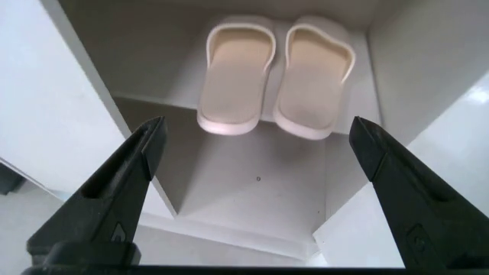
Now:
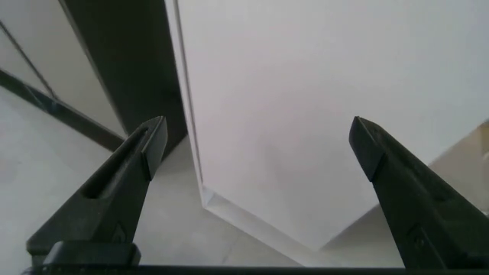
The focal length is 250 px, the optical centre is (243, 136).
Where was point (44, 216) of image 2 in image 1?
out of view
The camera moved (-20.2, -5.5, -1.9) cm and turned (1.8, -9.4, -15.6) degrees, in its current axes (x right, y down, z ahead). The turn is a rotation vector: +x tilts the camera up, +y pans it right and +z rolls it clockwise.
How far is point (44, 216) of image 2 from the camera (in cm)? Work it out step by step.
Same point in image 1: out of view, so can't triangulate
Depth ≈ 56.9 cm
